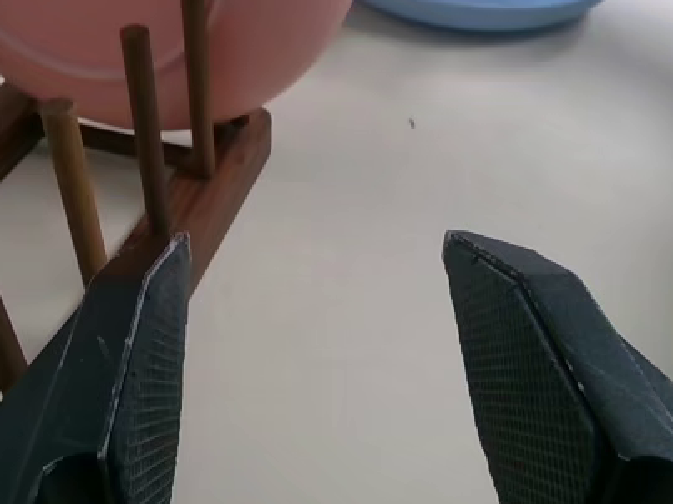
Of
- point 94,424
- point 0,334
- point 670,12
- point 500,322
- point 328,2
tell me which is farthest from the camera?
point 670,12

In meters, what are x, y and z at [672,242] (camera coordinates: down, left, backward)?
(-0.004, -0.128, -0.269)

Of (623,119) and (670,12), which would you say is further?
(670,12)

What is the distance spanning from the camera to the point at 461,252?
0.331ft

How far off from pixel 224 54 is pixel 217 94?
0.019 meters

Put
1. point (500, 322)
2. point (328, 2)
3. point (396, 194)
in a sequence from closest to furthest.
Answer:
point (500, 322)
point (328, 2)
point (396, 194)

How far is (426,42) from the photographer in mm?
364

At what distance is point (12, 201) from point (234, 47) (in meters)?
0.114

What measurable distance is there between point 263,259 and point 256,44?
3.03 inches

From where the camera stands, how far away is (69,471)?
0.058 meters

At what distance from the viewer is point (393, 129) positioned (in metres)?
0.303

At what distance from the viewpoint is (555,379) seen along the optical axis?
0.072 m

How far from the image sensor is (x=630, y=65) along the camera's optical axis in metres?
0.369

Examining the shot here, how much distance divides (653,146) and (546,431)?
0.279m

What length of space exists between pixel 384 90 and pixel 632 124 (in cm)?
11.8

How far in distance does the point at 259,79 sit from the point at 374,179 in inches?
2.89

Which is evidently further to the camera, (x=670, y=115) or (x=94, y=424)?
(x=670, y=115)

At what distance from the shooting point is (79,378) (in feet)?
0.214

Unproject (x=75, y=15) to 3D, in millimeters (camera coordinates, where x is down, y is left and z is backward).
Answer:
(-82, 90, -214)

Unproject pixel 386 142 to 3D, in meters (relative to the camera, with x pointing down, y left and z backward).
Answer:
(-0.049, -0.022, -0.295)

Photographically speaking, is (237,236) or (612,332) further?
(237,236)

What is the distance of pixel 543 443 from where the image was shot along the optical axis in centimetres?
7.6

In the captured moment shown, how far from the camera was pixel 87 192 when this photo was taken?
0.158 metres
